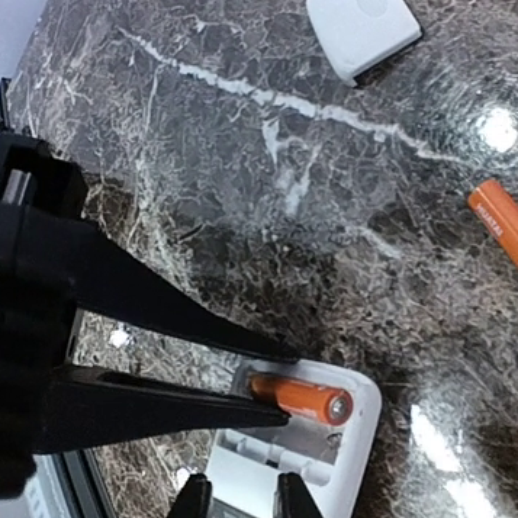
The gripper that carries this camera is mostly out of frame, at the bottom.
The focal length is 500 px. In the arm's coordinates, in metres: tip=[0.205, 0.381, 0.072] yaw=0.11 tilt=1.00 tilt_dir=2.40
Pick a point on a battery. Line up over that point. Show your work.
Battery: pixel (322, 404)
Spot straight below the gripper: (371, 457)
Gap right in the picture ≈ -0.006 m
Gap up in the picture ≈ 0.017 m
Picture right, in the arm's axes = (cos(yaw), sin(yaw)) = (cos(0.11), sin(0.11)) = (0.994, 0.110)
Picture up, in the arm's axes = (-sin(yaw), cos(yaw)) = (-0.110, 0.994)
Move = gap right * picture right + gap up * picture up = -0.006 * (0.994, 0.110) + 0.017 * (-0.110, 0.994) = (-0.008, 0.016) m
Goal = tip + move = (0.205, 0.381) + (-0.008, 0.016) = (0.197, 0.397) m
Length of the move = sqrt((-0.008)^2 + 0.016^2) = 0.018 m
Lined up before moving (within 0.02 m)? 0.018 < 0.02, so yes
